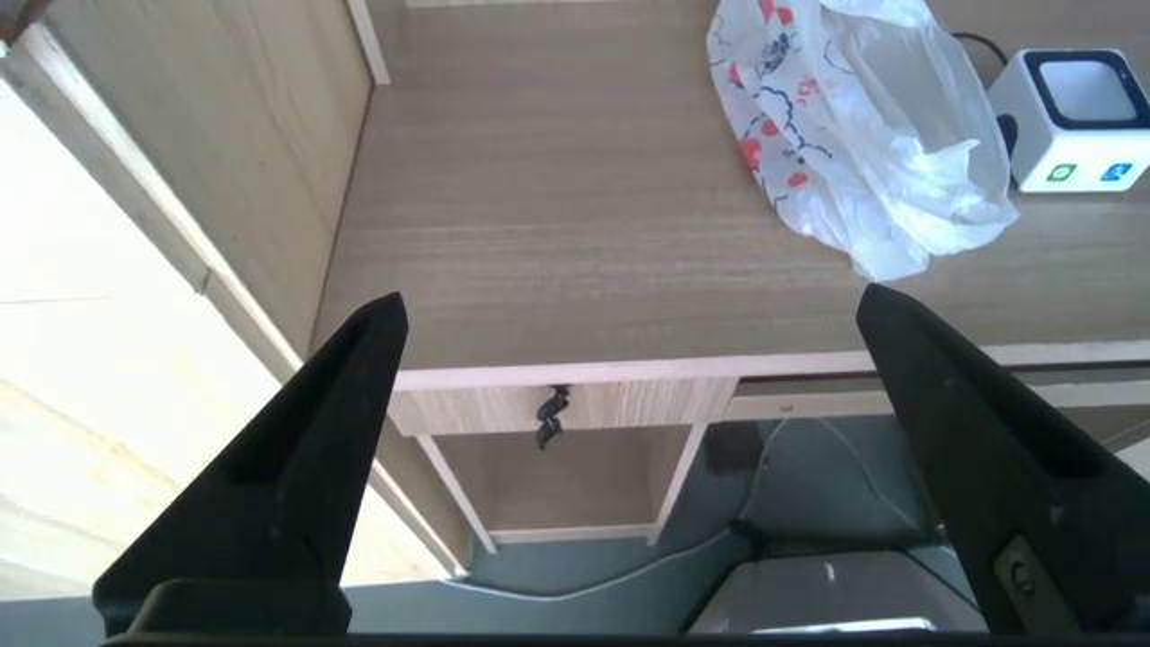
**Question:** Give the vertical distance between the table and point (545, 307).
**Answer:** Approx. 0.0 in

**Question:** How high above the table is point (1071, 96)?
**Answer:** Approx. 2.3 in

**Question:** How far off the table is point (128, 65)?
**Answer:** Approx. 8.0 in

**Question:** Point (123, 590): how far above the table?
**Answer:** Approx. 10.9 in

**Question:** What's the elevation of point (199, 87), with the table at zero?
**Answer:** Approx. 6.6 in

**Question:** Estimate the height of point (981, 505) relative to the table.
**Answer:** Approx. 10.3 in

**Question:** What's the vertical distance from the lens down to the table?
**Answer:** Approx. 13.8 in

